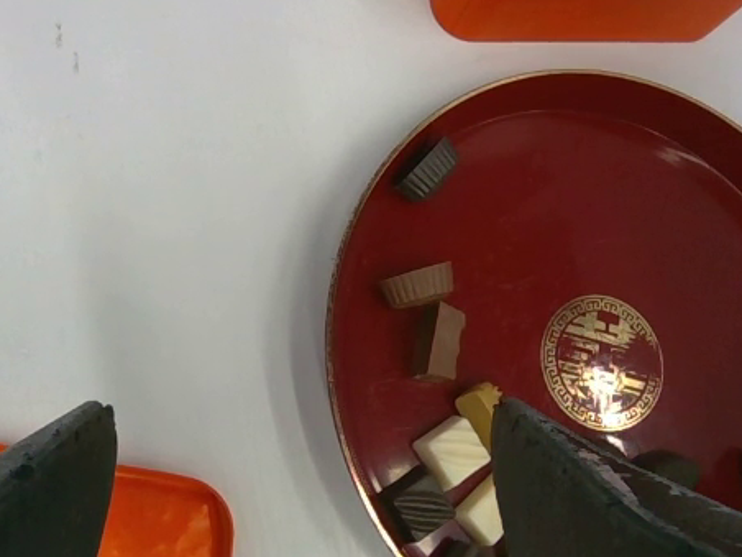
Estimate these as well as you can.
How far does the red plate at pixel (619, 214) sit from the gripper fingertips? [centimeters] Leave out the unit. 29.9
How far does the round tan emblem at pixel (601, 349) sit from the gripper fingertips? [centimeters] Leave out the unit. 26.2
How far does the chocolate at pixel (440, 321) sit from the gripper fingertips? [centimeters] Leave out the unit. 19.0
